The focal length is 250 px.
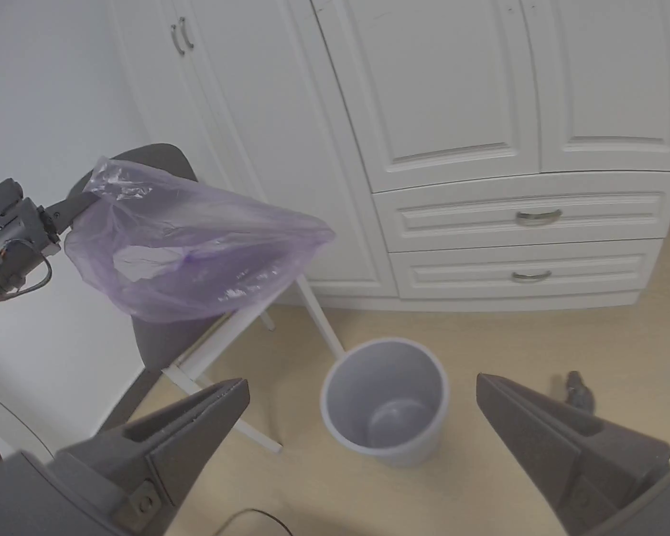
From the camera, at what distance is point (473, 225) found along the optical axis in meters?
0.545

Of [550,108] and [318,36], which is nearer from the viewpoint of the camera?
[550,108]

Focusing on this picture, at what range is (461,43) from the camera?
32.0 centimetres

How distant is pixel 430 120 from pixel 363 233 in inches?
13.57

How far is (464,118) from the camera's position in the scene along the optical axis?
1.342ft

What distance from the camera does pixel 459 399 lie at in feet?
1.762

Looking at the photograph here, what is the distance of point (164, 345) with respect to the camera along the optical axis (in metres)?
0.377

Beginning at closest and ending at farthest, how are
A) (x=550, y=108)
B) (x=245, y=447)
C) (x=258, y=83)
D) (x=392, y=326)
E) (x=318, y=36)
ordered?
(x=550, y=108) < (x=318, y=36) < (x=258, y=83) < (x=245, y=447) < (x=392, y=326)

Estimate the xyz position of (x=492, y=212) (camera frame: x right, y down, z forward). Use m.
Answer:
(0.368, -0.129, 0.502)

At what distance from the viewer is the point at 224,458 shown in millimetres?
602

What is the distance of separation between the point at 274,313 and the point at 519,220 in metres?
0.983

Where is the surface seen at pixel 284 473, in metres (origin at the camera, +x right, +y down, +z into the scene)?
(-0.140, 0.528, 0.528)

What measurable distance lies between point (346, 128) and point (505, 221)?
436mm

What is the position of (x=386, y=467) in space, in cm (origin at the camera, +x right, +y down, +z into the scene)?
(10.8, 46.1, 47.1)

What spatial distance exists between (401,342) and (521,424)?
0.434 m

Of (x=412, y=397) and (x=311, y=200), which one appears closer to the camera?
(x=412, y=397)

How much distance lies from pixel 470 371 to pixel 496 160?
1.753ft

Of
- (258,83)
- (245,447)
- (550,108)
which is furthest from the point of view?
(245,447)

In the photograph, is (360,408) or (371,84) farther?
(360,408)

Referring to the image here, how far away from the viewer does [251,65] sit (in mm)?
490

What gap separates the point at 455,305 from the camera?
2.400 feet

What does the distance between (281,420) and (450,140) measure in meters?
0.849

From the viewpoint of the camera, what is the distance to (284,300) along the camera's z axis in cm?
109.9
